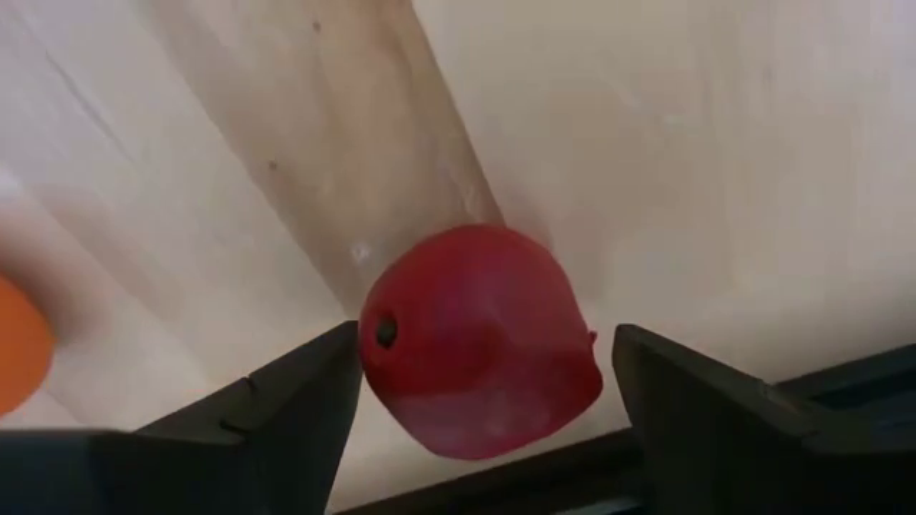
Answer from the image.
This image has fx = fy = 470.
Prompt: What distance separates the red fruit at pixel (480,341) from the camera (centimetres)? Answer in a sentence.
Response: The red fruit at pixel (480,341) appears at a camera distance of 8.3 centimetres.

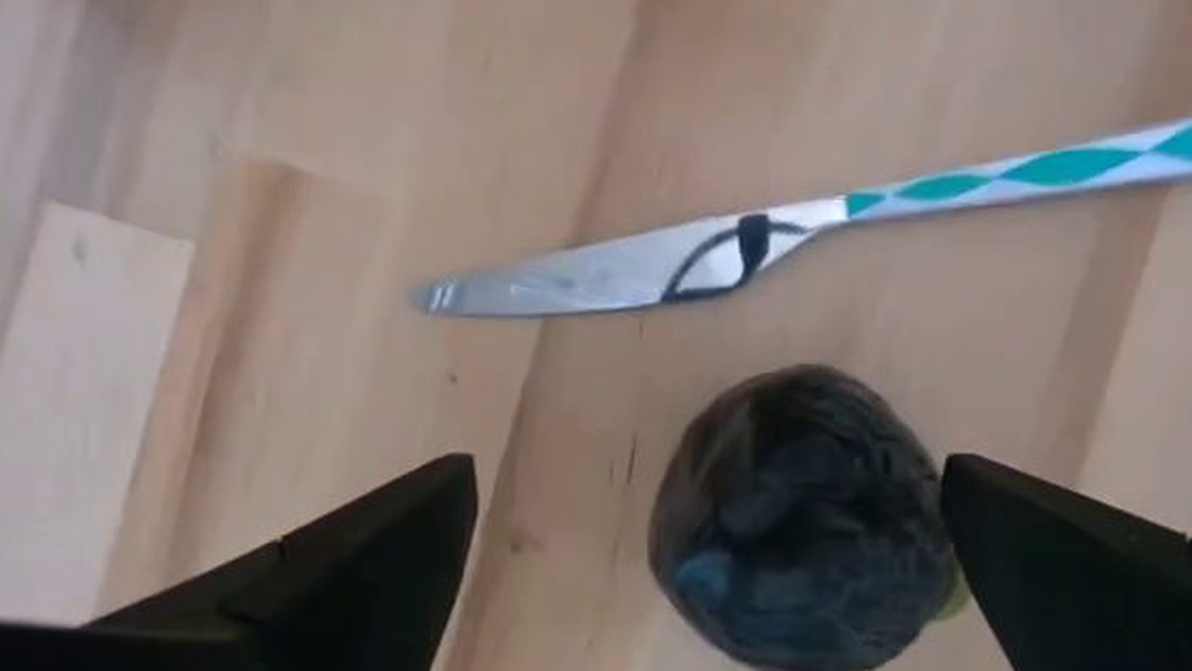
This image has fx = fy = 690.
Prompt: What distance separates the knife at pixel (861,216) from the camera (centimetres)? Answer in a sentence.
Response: The knife at pixel (861,216) appears at a camera distance of 16.6 centimetres.

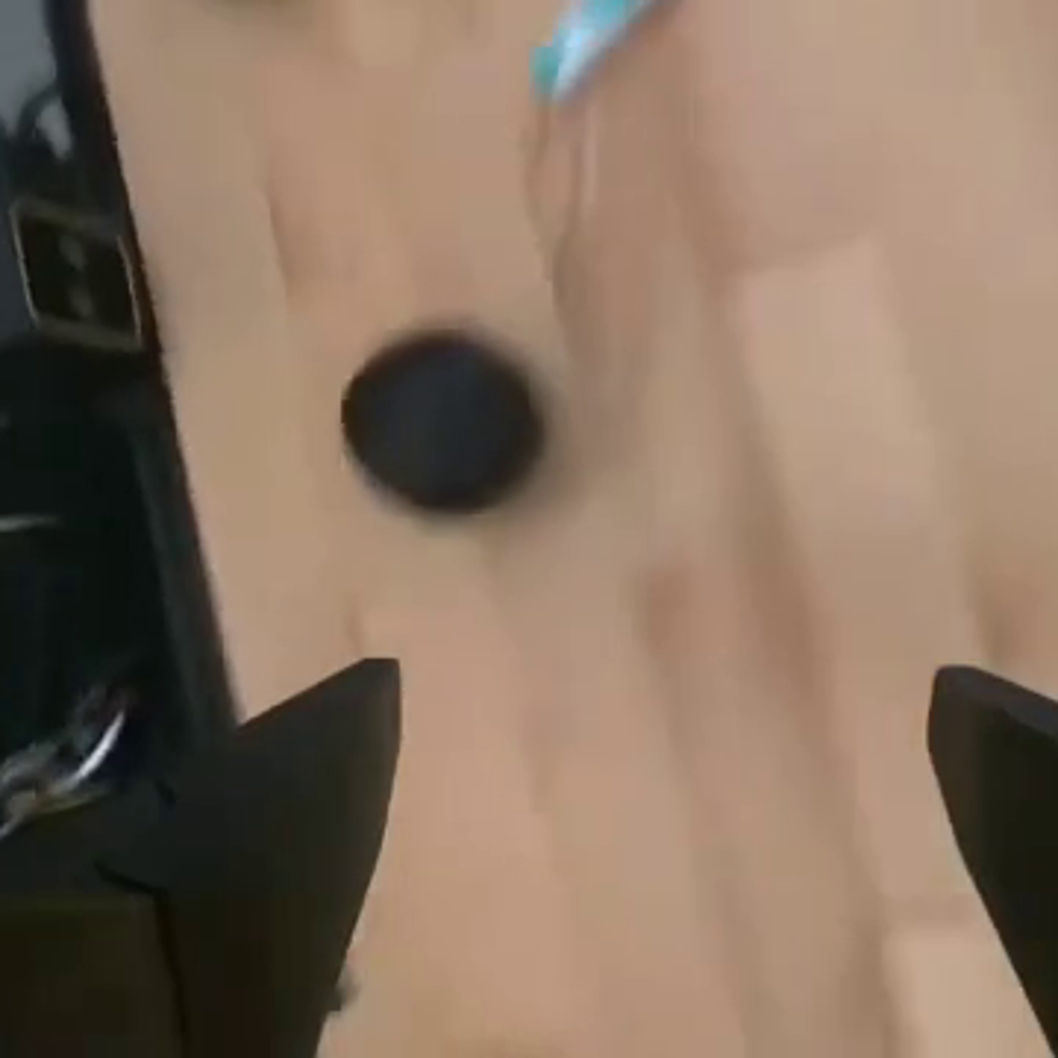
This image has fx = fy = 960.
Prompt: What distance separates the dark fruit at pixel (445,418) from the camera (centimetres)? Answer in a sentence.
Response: The dark fruit at pixel (445,418) appears at a camera distance of 25.3 centimetres.

